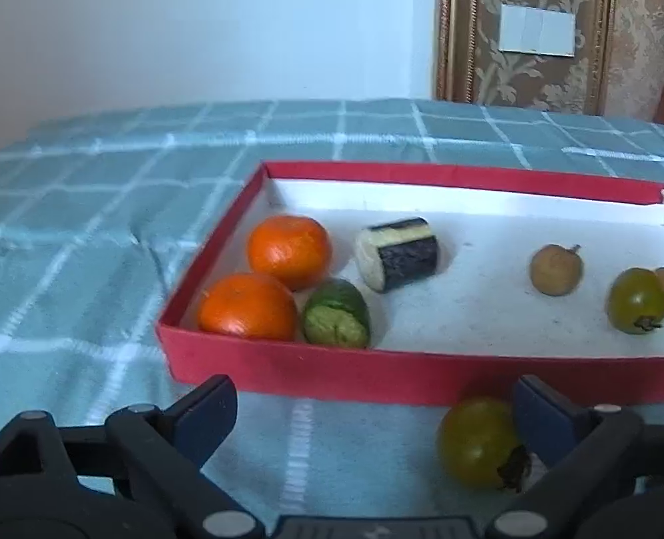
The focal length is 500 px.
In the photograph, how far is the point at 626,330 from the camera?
0.22 m

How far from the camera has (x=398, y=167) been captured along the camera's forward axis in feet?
1.10

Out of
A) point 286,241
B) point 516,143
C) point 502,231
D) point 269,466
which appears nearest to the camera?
point 269,466

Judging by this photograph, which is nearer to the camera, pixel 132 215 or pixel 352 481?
pixel 352 481

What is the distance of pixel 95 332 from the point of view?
240mm

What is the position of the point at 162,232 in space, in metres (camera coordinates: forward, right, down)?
(0.331, -0.118, -0.025)

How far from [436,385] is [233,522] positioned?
0.13m

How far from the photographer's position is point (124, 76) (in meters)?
0.78

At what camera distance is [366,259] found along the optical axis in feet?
0.83

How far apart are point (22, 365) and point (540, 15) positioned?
0.94 m

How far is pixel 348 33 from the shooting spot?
2.692ft

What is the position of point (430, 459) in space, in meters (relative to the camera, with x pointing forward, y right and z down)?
(0.175, 0.036, 0.072)

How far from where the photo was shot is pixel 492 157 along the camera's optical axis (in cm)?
45.1

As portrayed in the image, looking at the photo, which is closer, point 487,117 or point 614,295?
point 614,295

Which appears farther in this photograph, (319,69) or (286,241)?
(319,69)

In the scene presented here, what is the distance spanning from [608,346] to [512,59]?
0.76 meters

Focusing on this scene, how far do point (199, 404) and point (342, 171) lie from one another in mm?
247

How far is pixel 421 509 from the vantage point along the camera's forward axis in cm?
15.6

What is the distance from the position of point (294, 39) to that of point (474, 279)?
2.269ft

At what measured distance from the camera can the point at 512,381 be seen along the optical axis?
0.18m

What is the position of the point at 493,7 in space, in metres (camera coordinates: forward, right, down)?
(0.755, 0.276, -0.462)

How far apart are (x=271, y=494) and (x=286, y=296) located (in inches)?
3.27

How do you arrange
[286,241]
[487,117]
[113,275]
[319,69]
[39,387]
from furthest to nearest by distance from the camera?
1. [319,69]
2. [487,117]
3. [113,275]
4. [286,241]
5. [39,387]
